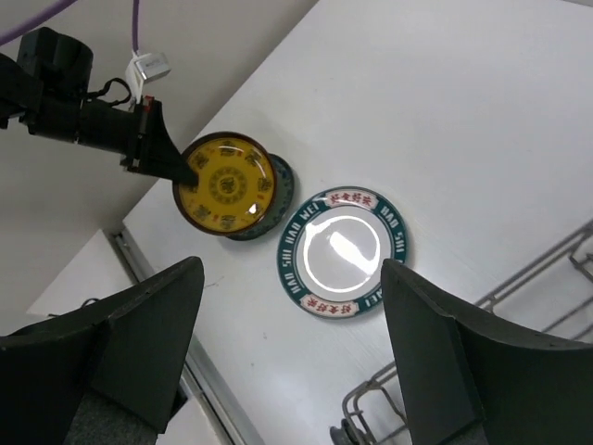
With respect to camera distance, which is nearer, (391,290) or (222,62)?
(391,290)

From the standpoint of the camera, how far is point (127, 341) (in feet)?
0.291

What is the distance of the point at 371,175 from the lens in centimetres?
51.2

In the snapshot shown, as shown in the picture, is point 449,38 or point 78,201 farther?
point 78,201

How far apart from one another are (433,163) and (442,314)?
16.83 inches

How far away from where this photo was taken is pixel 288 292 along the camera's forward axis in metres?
0.478

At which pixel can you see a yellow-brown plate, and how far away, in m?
(225, 183), 0.530 m

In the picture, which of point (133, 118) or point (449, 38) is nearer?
point (133, 118)

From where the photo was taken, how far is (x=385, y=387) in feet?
1.331

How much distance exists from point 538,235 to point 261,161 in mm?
359

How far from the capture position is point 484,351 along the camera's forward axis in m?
0.063

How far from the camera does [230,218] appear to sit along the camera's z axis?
52.3 cm

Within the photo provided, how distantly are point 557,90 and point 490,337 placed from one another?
1.646 ft

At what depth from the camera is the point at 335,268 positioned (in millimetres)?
474

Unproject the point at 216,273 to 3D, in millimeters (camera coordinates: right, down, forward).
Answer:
(-136, 83, 560)

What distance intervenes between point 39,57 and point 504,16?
60.1cm

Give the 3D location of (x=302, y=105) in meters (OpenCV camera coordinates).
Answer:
(-0.004, -0.194, 0.615)

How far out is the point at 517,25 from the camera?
0.499m
